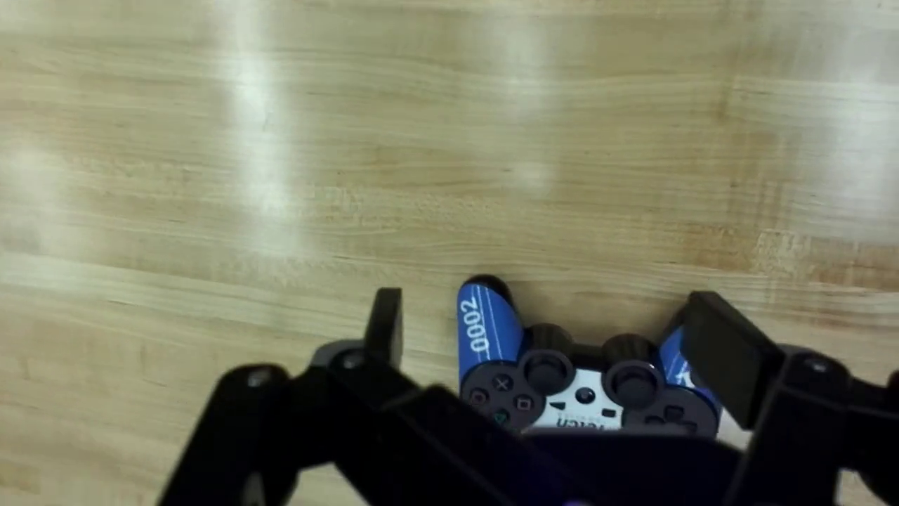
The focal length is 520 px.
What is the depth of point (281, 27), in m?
0.318
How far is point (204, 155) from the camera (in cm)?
34.6
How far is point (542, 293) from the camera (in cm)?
31.8
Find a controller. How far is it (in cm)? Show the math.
Position in the image: (541, 380)
Endpoints: (458, 341), (719, 412)
Size in the image = √((719 - 458)² + (412 - 341)²) = 270 px
True size ≈ 14.1 cm
Distance = focal length · true size / size in the image = 520 · 14.1 / 270 = 27.2 cm
